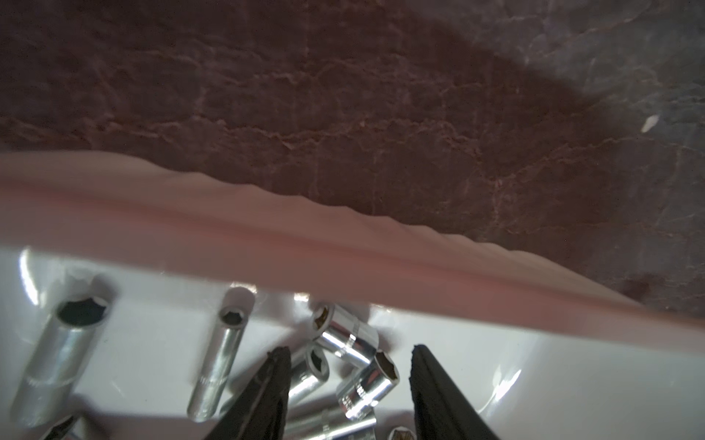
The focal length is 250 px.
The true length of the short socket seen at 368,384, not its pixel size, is 30 mm.
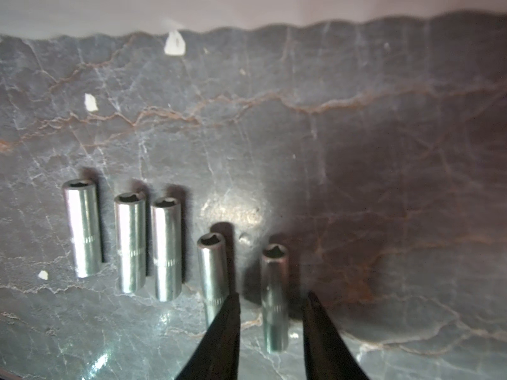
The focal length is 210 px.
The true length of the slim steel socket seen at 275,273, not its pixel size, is 47 mm.
